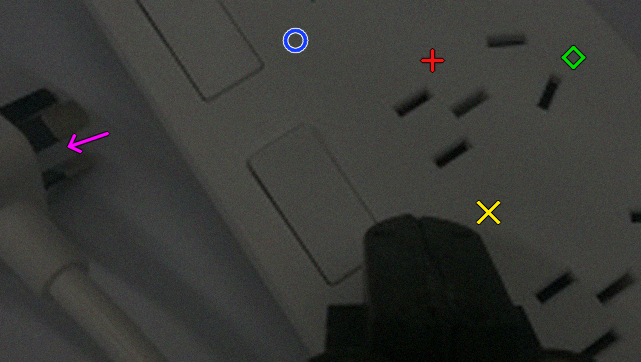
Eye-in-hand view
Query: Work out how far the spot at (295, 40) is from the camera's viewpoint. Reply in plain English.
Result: The z-distance from the camera to the spot at (295, 40) is 13.3 cm.
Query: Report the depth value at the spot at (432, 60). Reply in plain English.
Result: Seen from the camera, the spot at (432, 60) lies at a depth of 13.0 cm.
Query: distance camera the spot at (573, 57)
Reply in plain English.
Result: The spot at (573, 57) is at a depth of 12.8 cm.
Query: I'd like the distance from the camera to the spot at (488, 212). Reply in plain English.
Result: From the lens, the spot at (488, 212) is about 11.8 cm away.
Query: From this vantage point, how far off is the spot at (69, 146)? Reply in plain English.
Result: The distance between the lens and the spot at (69, 146) is 15.7 cm.
